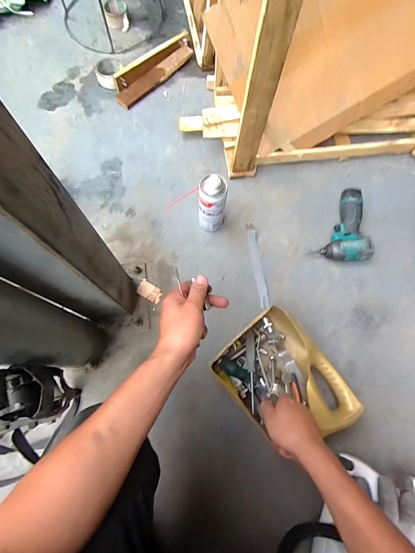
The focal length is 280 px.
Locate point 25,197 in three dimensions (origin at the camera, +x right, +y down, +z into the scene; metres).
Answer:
(-0.175, -0.076, 0.272)

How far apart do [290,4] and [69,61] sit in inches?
32.64

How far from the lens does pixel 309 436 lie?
390 mm

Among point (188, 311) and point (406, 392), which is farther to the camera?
point (406, 392)

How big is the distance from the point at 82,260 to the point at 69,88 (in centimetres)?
84.5

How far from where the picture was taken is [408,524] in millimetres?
484

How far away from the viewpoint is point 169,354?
0.34 metres

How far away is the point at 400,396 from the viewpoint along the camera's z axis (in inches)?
25.93

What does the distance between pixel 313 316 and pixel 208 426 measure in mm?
361

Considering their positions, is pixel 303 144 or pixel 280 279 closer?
pixel 280 279

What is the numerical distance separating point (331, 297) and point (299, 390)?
0.25m

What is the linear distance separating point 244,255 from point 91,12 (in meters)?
1.07

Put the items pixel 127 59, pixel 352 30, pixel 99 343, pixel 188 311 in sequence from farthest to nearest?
pixel 127 59 → pixel 352 30 → pixel 99 343 → pixel 188 311

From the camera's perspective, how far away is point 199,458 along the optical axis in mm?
612

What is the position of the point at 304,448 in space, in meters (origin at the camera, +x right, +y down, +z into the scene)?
(0.130, 0.231, 0.380)

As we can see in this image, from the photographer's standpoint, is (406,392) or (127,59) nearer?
(406,392)

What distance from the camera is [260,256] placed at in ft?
2.46

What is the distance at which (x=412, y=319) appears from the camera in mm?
699

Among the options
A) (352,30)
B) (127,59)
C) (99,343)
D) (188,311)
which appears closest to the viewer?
(188,311)

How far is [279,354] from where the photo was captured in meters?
0.68

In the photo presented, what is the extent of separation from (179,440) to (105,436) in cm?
38.3

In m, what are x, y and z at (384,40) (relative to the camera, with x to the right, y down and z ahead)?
(0.445, -0.596, 0.712)

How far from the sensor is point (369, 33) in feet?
2.30
